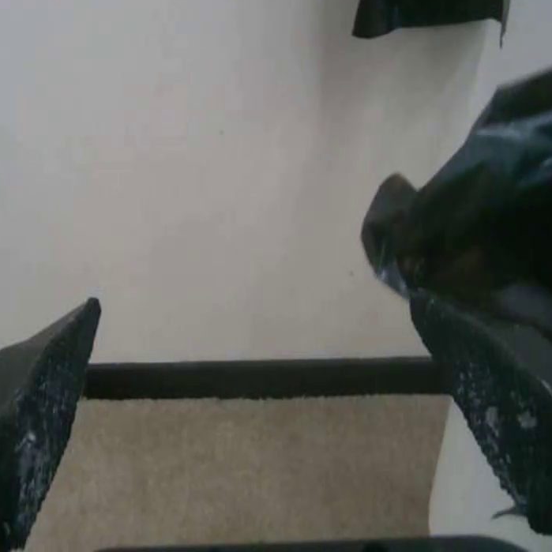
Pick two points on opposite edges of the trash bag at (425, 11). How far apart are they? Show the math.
True size ≈ 17.1 cm
Edges: (357, 11), (507, 11)
Size in the image = 507 − 357 = 150 px
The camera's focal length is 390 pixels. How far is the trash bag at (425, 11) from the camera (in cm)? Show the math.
Distance from the camera = focal length × true size ÷ size in the image = 390 × 17.1 ÷ 150 = 44.5 cm
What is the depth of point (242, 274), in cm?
58.6
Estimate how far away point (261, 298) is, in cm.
60.0
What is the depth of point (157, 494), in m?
0.526
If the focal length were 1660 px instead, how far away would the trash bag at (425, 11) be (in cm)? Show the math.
Distance from the camera = focal length × true size ÷ size in the image = 1660 × 17.1 ÷ 150 = 189.2 cm
